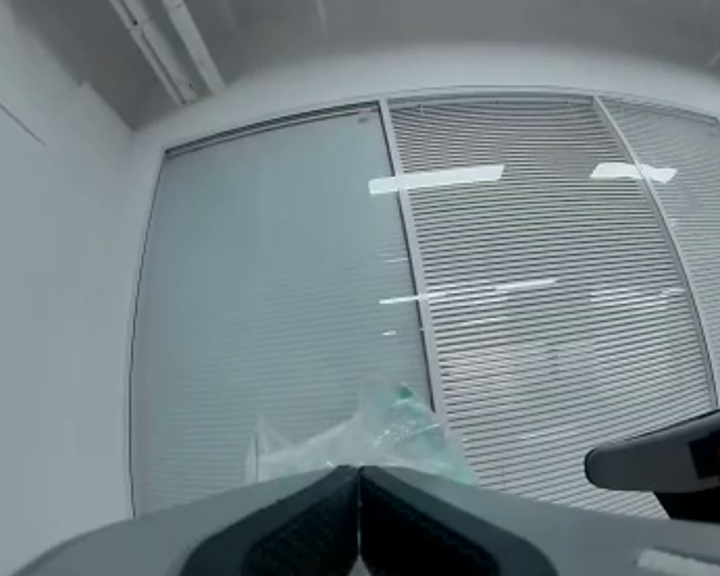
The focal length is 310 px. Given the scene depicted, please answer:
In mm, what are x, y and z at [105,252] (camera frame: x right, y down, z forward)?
(-1174, -184, 1217)

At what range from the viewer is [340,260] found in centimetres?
110.9

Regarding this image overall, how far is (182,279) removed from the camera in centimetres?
115.0

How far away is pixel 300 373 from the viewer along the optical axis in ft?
3.201

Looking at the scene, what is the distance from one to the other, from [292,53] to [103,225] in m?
1.409

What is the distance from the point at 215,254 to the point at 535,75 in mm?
1829

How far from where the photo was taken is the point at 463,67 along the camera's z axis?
144.6cm

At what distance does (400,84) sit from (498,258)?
1024mm

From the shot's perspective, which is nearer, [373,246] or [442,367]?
[442,367]

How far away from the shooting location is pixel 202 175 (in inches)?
53.04

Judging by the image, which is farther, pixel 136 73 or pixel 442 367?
pixel 136 73

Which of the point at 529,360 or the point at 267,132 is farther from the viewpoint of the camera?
the point at 267,132

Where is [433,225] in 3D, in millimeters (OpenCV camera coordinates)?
(269, -230, 1124)

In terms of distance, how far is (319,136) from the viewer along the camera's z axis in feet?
4.444

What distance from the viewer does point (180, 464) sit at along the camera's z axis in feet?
2.923

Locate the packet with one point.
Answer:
[371, 427]

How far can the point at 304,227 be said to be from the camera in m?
1.175

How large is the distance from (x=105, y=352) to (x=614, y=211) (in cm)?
217.3
